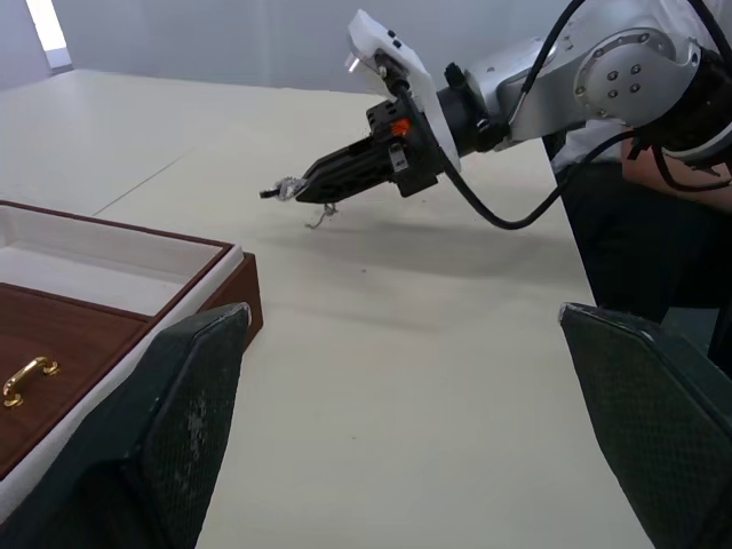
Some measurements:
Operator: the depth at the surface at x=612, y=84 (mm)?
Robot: 253mm
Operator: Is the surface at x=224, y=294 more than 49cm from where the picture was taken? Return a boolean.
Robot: False
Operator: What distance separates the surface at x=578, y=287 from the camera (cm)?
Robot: 30.0cm
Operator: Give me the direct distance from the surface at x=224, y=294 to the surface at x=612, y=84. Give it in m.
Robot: 0.242m
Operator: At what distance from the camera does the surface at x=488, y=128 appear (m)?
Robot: 0.281m
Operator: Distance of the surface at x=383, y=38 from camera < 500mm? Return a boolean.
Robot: True
